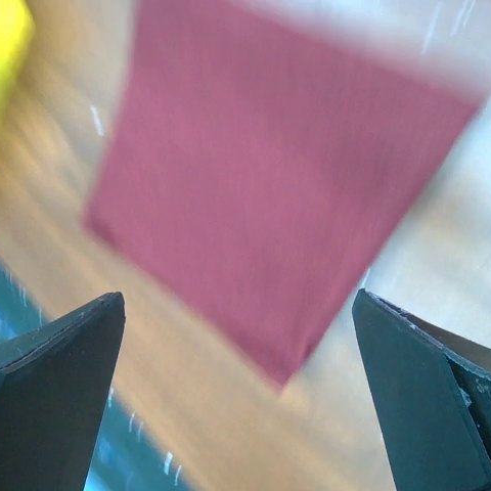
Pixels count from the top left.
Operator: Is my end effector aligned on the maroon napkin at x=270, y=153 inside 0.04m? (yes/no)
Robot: no
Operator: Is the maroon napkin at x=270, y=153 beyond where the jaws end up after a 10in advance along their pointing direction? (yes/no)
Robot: no
